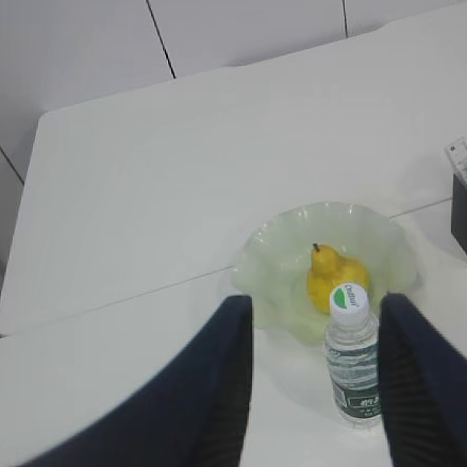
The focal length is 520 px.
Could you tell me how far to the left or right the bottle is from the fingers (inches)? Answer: right 1.4 inches
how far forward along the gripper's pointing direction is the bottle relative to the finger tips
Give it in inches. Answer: 10.4 inches
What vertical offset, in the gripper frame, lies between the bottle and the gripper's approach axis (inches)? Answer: down 8.0 inches
